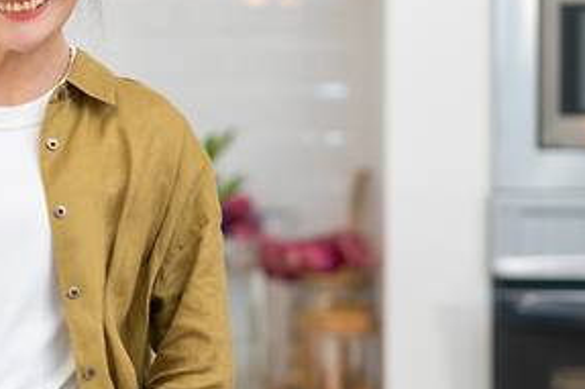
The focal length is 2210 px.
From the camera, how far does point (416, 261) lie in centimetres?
439

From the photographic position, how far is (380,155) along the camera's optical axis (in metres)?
4.73

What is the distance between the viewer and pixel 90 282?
257 centimetres

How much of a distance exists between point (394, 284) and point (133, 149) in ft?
5.88

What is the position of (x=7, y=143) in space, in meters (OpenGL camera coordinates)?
(-0.34, 0.06, -2.61)

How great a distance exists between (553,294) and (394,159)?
409 millimetres

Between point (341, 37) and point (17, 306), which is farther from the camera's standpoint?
point (341, 37)

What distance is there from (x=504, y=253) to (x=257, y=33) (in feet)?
3.04

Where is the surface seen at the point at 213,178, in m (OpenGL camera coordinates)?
(-0.10, 0.02, -2.76)

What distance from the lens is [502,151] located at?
14.4 ft

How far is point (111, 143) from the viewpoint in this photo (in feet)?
8.72

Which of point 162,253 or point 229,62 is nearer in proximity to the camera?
point 162,253

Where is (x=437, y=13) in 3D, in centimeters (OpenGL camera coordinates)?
(29, 36, -439)

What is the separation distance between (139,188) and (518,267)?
5.95 feet

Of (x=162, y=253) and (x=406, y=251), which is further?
(x=406, y=251)

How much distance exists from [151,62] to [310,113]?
0.38m

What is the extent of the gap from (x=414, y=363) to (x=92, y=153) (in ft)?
6.16

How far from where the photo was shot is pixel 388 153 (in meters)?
4.39

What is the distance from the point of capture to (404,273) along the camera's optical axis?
4.40m

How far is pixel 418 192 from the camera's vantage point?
439cm

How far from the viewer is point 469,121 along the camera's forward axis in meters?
4.39
